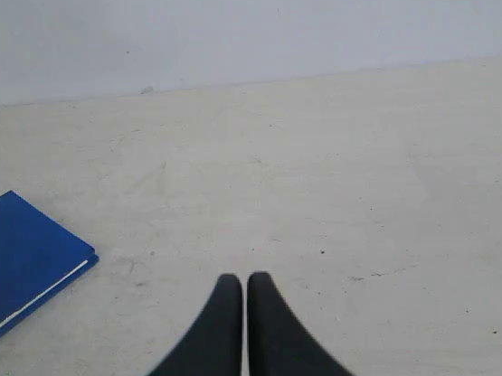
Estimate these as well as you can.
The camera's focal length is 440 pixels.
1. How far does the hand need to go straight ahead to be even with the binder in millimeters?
254 millimetres.
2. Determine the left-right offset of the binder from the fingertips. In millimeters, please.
Left by 202 millimetres.
